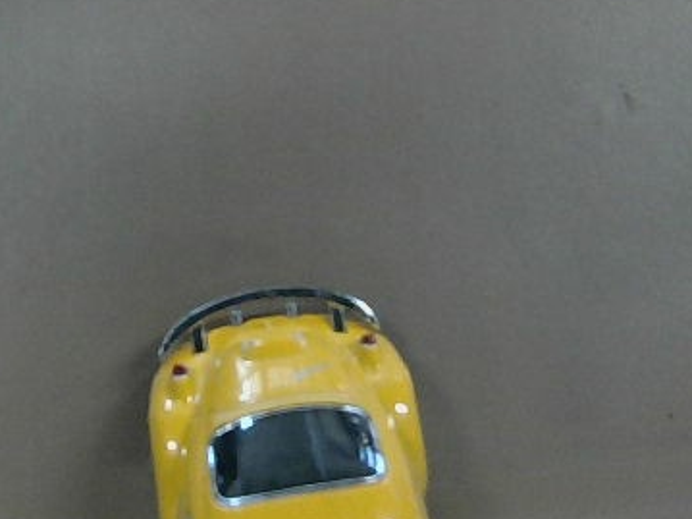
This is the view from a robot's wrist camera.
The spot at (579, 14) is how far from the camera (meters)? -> ~0.196 meters
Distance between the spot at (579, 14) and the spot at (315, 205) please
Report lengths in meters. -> ~0.071 meters
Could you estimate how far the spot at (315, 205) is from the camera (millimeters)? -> ~184 millimeters
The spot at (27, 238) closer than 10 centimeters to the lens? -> no
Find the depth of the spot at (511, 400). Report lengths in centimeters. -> ~18.4 centimeters
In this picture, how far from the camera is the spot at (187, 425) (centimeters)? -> ~15.3 centimeters
